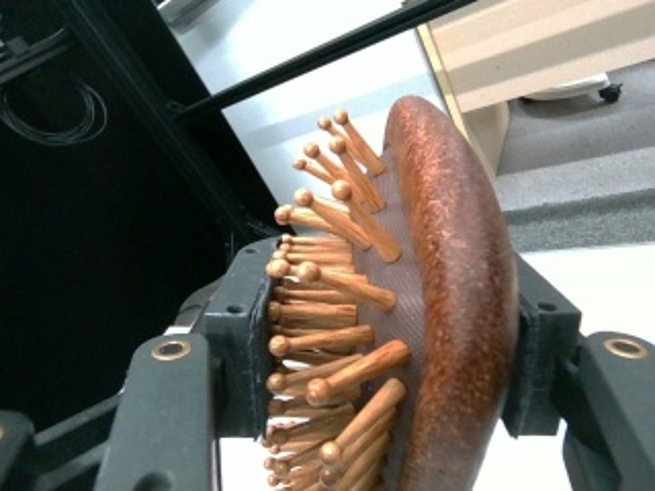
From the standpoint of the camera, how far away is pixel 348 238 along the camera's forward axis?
0.094 metres

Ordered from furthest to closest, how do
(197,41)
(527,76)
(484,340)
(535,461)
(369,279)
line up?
(197,41)
(527,76)
(535,461)
(369,279)
(484,340)

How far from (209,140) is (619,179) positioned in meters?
1.209

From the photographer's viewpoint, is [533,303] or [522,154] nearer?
[533,303]

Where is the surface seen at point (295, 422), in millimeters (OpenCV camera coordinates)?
(-6, 35, 87)

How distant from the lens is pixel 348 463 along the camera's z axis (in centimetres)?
7.5

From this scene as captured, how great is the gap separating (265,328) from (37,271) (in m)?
1.338

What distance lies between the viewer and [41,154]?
1198 mm

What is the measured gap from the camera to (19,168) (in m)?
1.159

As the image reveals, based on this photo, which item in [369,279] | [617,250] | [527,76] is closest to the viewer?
[369,279]

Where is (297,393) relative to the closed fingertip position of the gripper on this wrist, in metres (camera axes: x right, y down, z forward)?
(-0.016, 0.019, -0.030)

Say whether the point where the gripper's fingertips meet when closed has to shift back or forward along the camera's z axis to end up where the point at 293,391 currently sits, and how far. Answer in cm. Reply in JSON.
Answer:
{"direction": "back", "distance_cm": 3.0}

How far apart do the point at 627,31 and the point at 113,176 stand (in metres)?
1.408

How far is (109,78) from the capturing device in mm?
1267

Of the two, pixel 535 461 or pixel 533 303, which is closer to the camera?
pixel 533 303

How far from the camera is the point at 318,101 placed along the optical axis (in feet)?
4.662

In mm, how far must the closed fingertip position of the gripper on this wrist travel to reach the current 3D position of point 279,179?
1640

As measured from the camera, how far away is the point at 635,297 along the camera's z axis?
0.299 meters

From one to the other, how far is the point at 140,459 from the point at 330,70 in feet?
4.572

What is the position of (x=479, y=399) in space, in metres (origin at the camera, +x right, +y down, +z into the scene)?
(0.021, 0.022, 0.062)

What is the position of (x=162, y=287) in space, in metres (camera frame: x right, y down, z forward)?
(-0.542, 0.138, 1.467)

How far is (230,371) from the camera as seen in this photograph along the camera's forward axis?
0.260 ft

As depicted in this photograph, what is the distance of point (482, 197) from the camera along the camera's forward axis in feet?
0.231

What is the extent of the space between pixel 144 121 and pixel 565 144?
1.355 meters

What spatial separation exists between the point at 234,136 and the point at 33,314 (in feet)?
2.405

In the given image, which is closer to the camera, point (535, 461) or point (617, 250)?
point (535, 461)

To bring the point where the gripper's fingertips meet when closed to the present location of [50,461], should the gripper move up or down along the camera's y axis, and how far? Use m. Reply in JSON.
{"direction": "down", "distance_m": 0.022}
